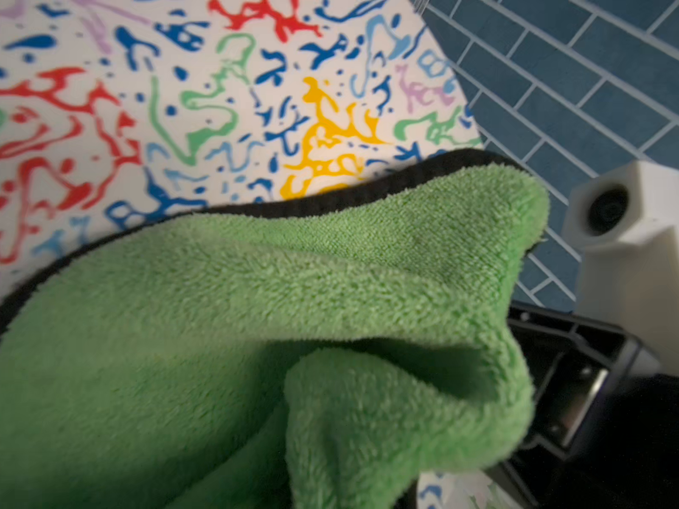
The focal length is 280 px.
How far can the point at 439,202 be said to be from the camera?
0.277 ft

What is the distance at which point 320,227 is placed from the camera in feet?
0.277

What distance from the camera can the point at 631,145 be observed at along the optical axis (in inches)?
15.13

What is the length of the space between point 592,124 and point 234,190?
1.681ft

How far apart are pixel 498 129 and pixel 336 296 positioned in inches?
20.58

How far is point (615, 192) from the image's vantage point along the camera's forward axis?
4.99 inches

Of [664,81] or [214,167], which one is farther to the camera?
[664,81]

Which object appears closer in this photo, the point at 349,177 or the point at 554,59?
the point at 349,177

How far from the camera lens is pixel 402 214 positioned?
86 mm

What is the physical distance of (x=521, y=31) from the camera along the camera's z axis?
0.443 metres

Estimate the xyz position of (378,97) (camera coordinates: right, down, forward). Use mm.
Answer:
(13, -51, 102)

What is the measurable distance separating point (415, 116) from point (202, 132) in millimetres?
71

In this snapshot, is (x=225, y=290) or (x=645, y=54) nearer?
(x=225, y=290)

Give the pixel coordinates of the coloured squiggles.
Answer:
[191, 99]

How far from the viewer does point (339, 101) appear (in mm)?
98

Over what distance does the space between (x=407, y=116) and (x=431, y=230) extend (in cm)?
4.6

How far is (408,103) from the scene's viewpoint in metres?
0.105

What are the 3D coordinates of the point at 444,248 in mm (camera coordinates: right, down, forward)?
(28, -1, 77)
